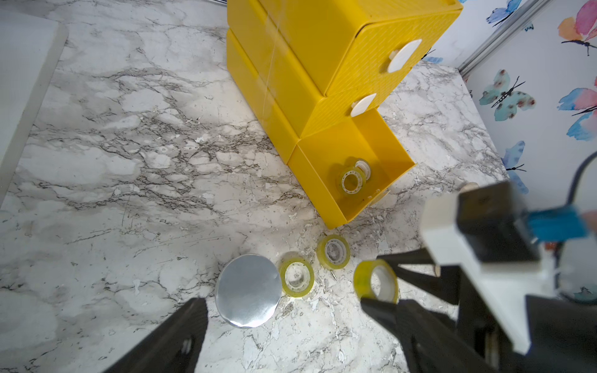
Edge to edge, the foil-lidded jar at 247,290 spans 0.060 metres.
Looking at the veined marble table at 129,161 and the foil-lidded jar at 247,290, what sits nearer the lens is the foil-lidded jar.
